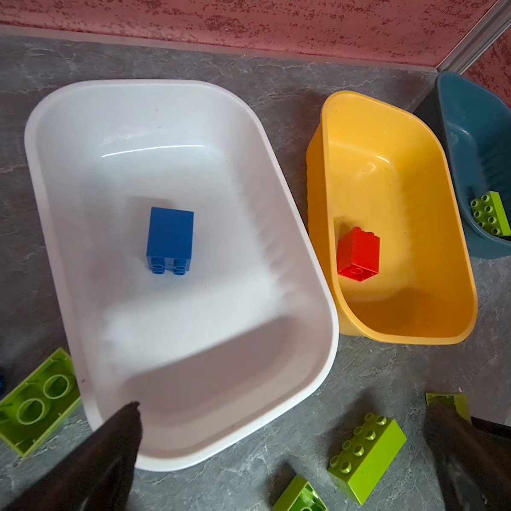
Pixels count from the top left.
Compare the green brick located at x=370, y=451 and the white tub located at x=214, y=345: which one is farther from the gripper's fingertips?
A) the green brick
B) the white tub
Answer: A)
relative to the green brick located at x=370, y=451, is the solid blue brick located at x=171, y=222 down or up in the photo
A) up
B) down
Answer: A)
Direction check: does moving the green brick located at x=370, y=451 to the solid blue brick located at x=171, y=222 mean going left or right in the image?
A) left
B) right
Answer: A)
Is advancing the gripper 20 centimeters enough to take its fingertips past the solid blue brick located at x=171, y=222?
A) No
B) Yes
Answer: B)
